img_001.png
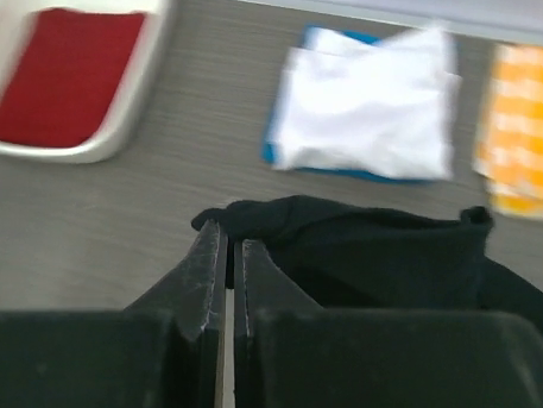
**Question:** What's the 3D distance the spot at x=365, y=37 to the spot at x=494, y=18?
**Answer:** Around 19.4cm, point to point.

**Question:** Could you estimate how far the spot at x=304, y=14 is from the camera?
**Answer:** I'd say 69.7cm.

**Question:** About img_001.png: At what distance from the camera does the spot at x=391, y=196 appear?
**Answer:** Somewhere near 58.7cm.

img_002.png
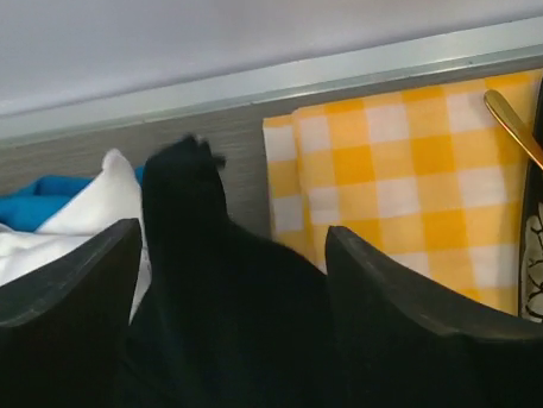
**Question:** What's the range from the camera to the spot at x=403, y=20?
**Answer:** That's 31.5cm.

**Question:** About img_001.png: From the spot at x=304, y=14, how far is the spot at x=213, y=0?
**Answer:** Estimated: 15.0cm.

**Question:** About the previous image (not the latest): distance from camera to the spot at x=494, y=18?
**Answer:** The depth is 66.1cm.

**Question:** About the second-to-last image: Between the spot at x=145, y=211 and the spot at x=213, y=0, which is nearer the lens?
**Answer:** The spot at x=145, y=211 is nearer the lens.

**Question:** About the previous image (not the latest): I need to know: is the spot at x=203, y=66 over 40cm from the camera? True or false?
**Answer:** True.

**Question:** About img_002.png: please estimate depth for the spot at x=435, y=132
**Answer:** Its depth is about 31.0cm.

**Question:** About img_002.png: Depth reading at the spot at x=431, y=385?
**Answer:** Approximately 7.1cm.

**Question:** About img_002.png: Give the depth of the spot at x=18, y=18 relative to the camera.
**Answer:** Approximately 26.8cm.

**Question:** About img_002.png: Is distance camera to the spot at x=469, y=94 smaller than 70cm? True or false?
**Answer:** True.

